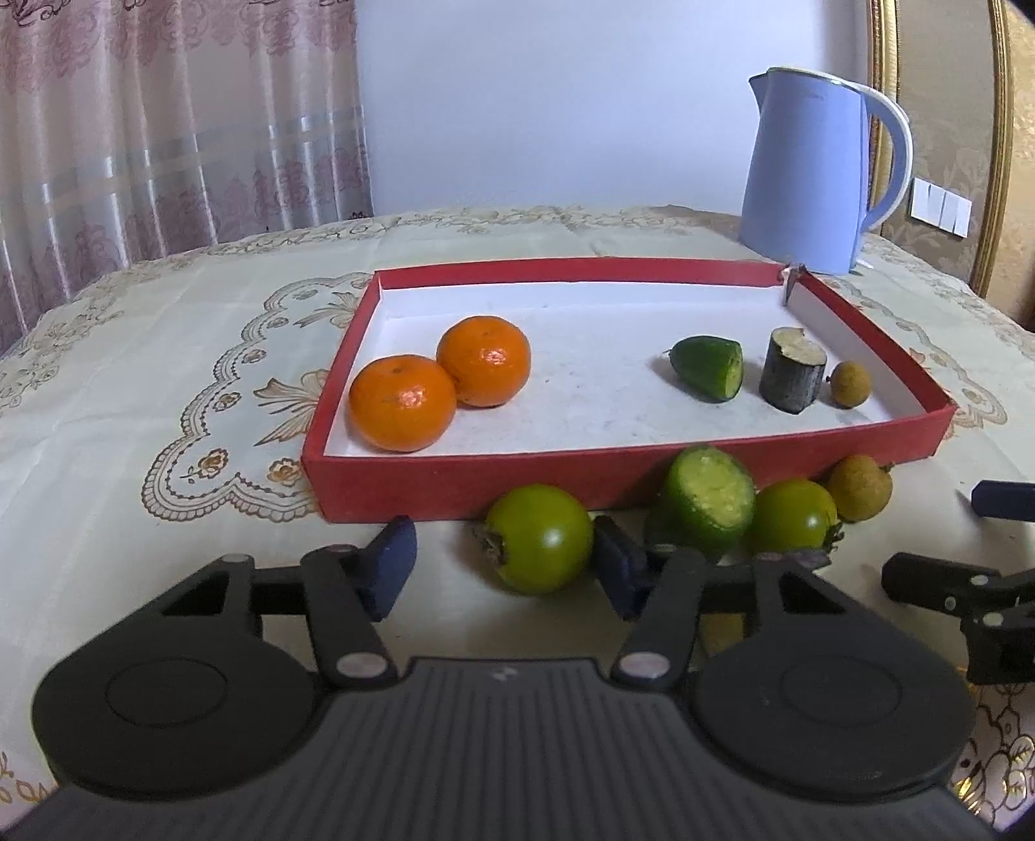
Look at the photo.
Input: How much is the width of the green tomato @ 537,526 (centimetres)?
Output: 3.2cm
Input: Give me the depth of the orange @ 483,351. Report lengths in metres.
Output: 0.213m
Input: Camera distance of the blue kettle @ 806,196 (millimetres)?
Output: 407mm
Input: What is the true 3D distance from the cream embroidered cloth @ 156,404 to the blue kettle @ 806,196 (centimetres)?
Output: 60.7cm
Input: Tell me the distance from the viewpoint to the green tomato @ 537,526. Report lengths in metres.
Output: 0.136m
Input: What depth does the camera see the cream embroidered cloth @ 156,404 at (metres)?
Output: 0.241m
